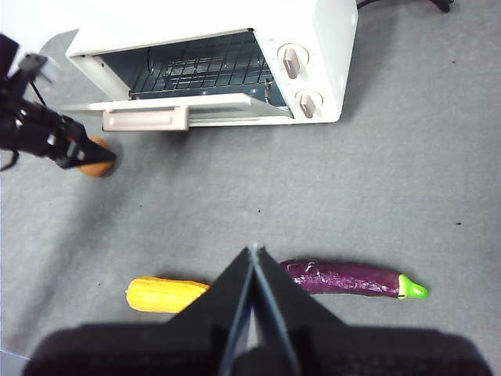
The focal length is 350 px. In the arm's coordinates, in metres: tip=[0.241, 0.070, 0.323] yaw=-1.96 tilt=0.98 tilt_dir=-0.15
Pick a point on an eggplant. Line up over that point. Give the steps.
Eggplant: pixel (321, 277)
Going straight down, the gripper lands at: (349, 359)
Gap right in the picture: about -0.016 m
Gap up in the picture: about 0.078 m
Picture right, in the arm's axes = (cos(yaw), sin(yaw)) = (cos(-1.96), sin(-1.96)) = (-0.379, -0.925)
Picture up, in the arm's axes = (-sin(yaw), cos(yaw)) = (0.925, -0.379)
Move = gap right * picture right + gap up * picture up = -0.016 * (-0.379, -0.925) + 0.078 * (0.925, -0.379) = (0.078, -0.015) m
Target = tip + move = (0.241, 0.070) + (0.078, -0.015) = (0.319, 0.055) m
Distance to move = sqrt(0.078^2 + (-0.015)^2) = 0.079 m
Lined up before the move (within 0.02 m)? 0.079 >= 0.02, so no
